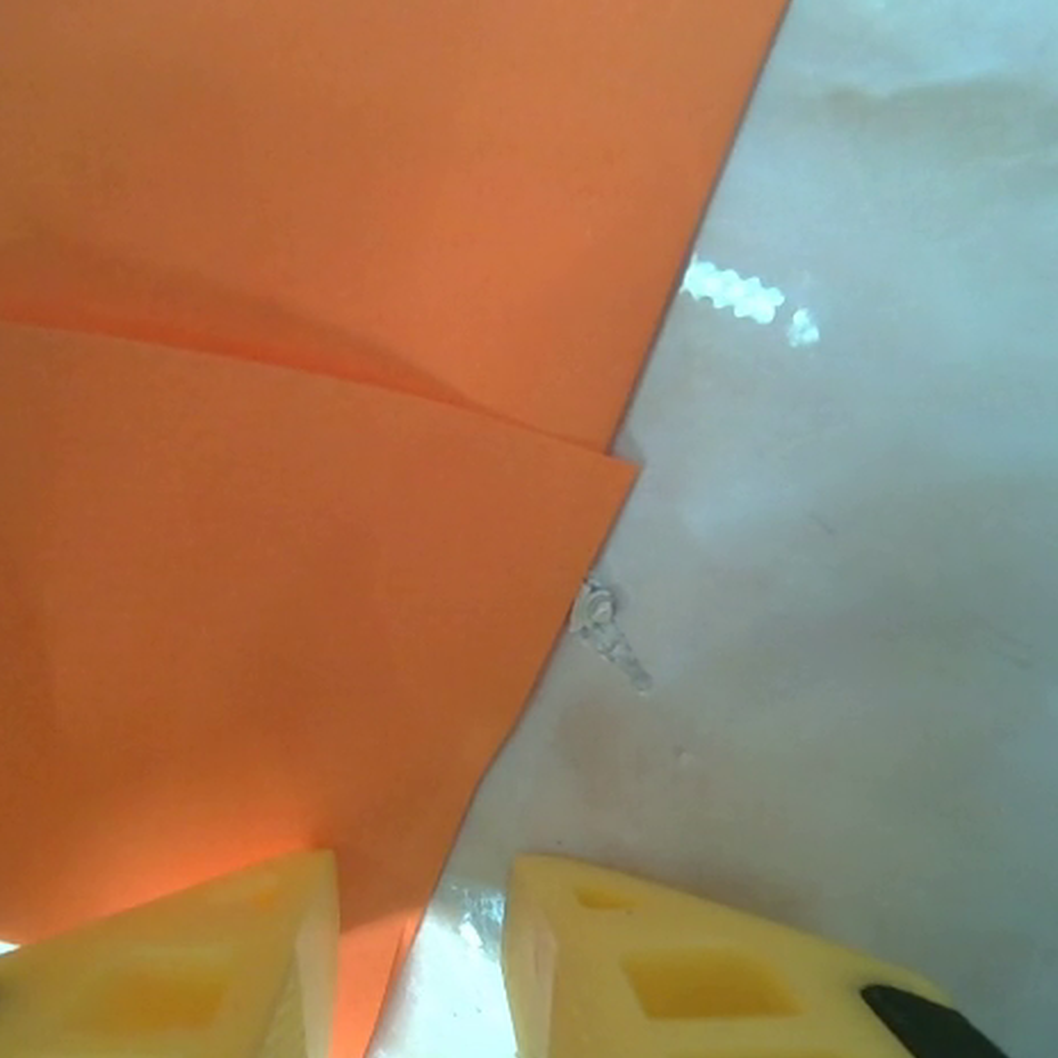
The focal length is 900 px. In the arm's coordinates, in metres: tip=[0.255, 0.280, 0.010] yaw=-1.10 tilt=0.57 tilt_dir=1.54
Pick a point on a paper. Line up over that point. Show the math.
Paper: at (87, 623)
Where the gripper would land: (442, 879)
Gap right in the image ≈ -0.036 m
Gap up in the image ≈ 0.027 m
Image right, in the arm's axes = (cos(yaw), sin(yaw)) = (cos(-1.10), sin(-1.10)) = (0.454, -0.891)
Image up, in the arm's axes = (-sin(yaw), cos(yaw)) = (0.891, 0.454)
Move = gap right × image right + gap up × image up = -0.036 × (0.454, -0.891) + 0.027 × (0.891, 0.454) = (0.008, 0.044) m
Goal = tip + move = (0.255, 0.280) + (0.008, 0.044) = (0.263, 0.324) m
Distance to move = √(0.008² + 0.044²) = 0.045 m
Lined up to begin with (within 0.02 m)? 0.045 ≥ 0.02, so no
